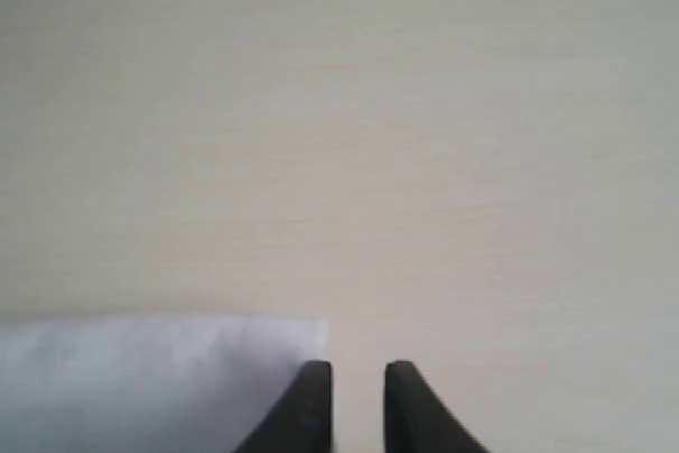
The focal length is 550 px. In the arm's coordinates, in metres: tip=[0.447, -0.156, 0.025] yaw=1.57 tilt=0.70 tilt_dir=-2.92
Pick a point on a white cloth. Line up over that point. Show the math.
White cloth: at (123, 408)
Going straight down, the gripper lands at: (381, 406)
Offset right in the image ≈ -0.078 m
Offset up in the image ≈ -0.002 m
Image right, in the arm's axes = (cos(yaw), sin(yaw)) = (cos(1.57), sin(1.57)) = (0.001, 1.000)
Image up, in the arm's axes = (-sin(yaw), cos(yaw)) = (-1.000, 0.001)
Move = offset right · image right + offset up · image up = -0.078 · (0.001, 1.000) + (-0.002) · (-1.000, 0.001) = (0.002, -0.078) m
Goal = tip + move = (0.447, -0.156) + (0.002, -0.078) = (0.449, -0.234) m
Distance to move = √(0.002² + (-0.078)²) = 0.078 m
Lined up to begin with (within 0.02 m)? 0.078 ≥ 0.02, so no
